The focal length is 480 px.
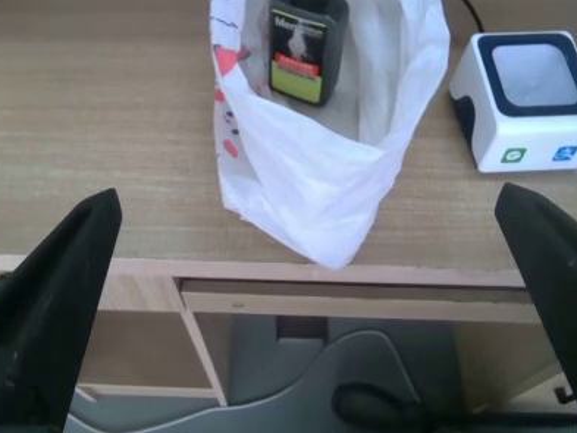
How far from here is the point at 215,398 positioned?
0.926 metres

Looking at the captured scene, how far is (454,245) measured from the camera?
37.2cm

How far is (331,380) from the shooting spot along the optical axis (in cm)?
95.3

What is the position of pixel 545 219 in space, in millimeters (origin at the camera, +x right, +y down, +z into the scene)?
(58, 1, 115)

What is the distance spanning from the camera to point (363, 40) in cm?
44.7

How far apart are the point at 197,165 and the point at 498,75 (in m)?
0.251

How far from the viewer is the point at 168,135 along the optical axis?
42.0cm

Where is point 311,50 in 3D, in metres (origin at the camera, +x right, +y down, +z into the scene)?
(0.017, -0.133, 0.395)

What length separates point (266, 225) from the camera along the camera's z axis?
1.132 feet

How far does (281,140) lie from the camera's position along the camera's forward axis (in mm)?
281

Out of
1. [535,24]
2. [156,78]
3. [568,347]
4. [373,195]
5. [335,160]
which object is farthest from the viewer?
[535,24]

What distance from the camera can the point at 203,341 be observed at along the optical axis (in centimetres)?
60.4

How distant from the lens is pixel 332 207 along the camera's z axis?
289 millimetres

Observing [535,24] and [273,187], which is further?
[535,24]

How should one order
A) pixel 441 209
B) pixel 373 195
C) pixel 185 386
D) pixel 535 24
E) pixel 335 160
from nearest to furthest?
pixel 335 160 < pixel 373 195 < pixel 441 209 < pixel 535 24 < pixel 185 386

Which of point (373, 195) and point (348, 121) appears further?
point (348, 121)

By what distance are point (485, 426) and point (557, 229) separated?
37.42 inches

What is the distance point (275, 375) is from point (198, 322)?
0.443 m

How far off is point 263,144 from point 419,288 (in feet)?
0.707

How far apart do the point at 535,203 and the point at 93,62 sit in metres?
0.456

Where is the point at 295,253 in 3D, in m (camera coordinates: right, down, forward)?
(0.004, 0.028, 0.362)

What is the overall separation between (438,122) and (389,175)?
0.165 m

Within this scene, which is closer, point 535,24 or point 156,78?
point 156,78
